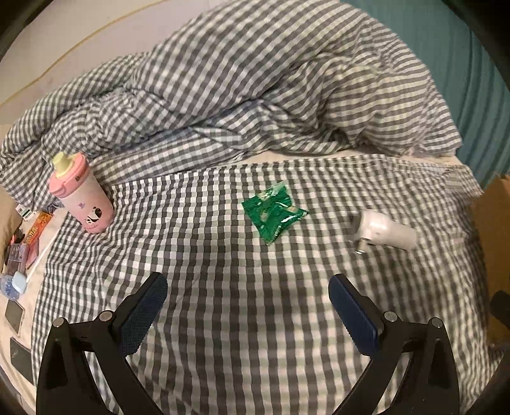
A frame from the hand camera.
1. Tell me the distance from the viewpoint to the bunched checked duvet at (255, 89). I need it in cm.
27.3 cm
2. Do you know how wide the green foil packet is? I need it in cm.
6.3 cm
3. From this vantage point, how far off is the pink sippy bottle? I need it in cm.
23.3 cm
